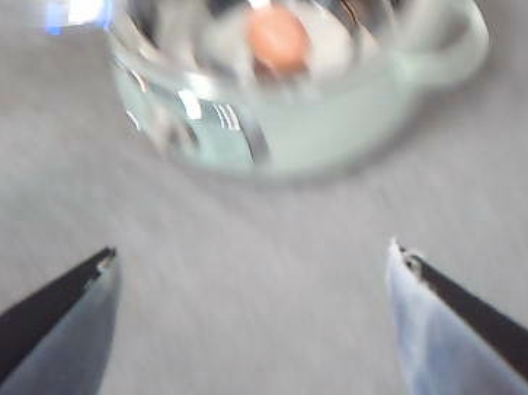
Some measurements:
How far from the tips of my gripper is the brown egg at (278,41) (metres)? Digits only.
0.376
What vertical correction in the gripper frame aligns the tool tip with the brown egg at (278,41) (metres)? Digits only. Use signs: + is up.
-0.037
